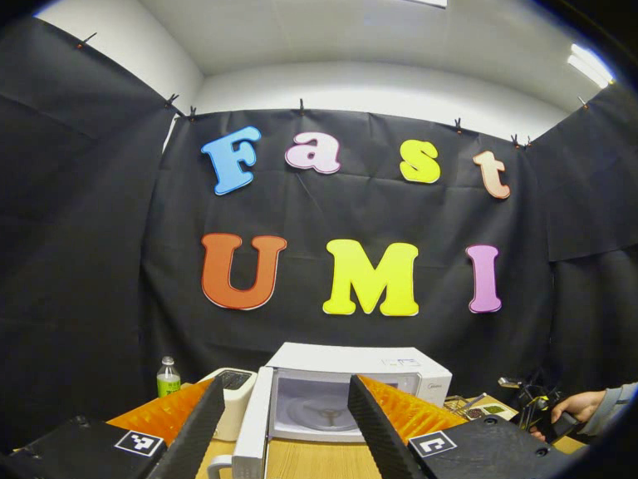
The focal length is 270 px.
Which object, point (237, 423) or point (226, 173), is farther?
point (226, 173)

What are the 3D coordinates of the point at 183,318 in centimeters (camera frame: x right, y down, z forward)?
(-49.8, 32.6, 84.4)

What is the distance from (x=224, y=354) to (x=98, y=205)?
0.79m

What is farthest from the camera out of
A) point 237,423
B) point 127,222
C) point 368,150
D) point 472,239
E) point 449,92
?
point 449,92

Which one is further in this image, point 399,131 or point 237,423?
point 399,131

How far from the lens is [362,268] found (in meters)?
0.96

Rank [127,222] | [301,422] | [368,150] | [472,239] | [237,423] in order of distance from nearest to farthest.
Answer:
[237,423], [301,422], [127,222], [472,239], [368,150]

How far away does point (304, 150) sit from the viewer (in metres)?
1.12

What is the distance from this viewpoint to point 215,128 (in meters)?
1.16

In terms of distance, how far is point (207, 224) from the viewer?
1.00m

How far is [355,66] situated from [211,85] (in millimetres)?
1129

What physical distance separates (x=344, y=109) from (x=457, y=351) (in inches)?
53.31

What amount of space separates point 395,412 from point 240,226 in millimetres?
981

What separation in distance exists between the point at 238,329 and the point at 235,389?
378mm

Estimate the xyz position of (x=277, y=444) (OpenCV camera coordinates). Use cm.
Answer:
(-8.6, 56.4, 45.9)

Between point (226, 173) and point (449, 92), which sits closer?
point (226, 173)

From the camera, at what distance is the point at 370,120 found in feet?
3.89

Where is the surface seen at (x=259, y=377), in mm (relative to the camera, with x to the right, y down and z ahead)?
(-113, 307, 449)

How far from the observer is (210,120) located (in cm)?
117.4

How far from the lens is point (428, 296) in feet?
3.02

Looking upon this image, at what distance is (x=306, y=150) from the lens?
1.12 meters

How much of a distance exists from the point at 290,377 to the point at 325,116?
1246 millimetres

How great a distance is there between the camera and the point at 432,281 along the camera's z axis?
94.0 cm
